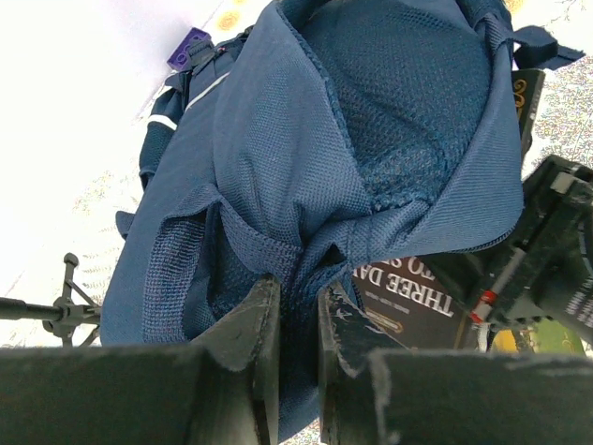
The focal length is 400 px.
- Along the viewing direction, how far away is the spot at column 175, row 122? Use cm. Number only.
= 25
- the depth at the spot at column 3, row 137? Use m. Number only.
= 0.44
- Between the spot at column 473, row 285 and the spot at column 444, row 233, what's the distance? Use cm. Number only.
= 11
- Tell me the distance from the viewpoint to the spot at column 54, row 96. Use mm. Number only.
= 466
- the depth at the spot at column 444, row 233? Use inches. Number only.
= 5
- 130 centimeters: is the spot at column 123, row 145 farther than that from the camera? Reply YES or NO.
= NO
